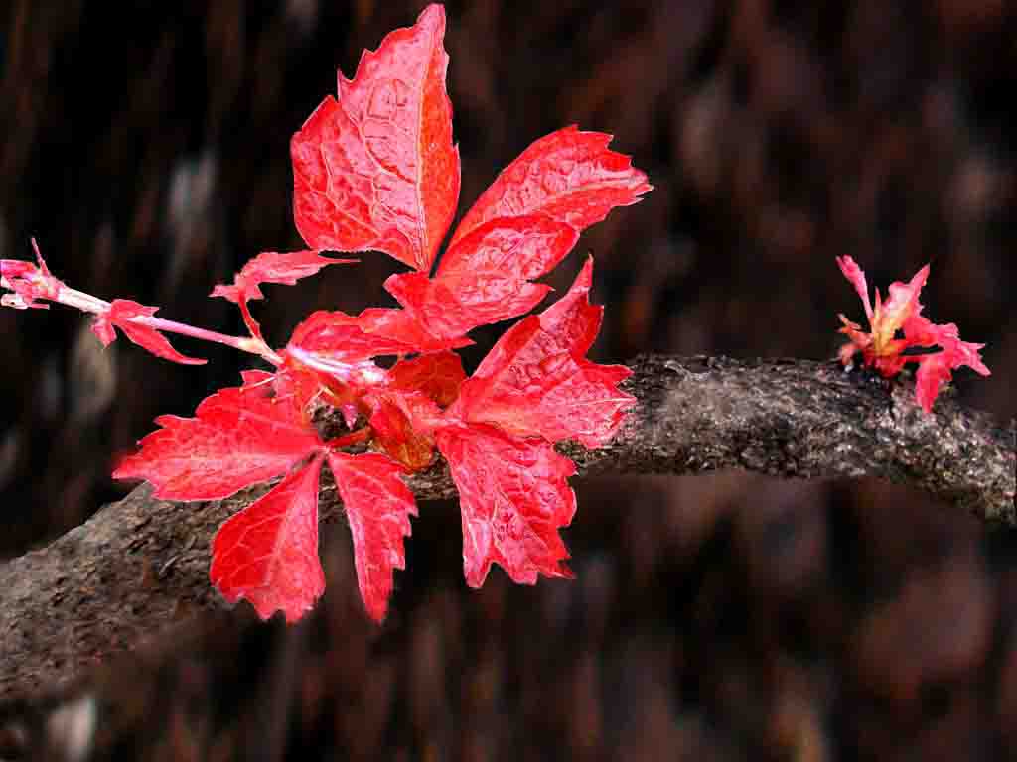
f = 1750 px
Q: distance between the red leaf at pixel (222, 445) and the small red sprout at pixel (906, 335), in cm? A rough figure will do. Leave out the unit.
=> 10
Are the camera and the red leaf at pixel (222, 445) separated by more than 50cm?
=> No
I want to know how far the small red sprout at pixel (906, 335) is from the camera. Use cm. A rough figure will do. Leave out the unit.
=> 26
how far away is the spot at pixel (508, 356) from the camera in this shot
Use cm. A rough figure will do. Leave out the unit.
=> 22
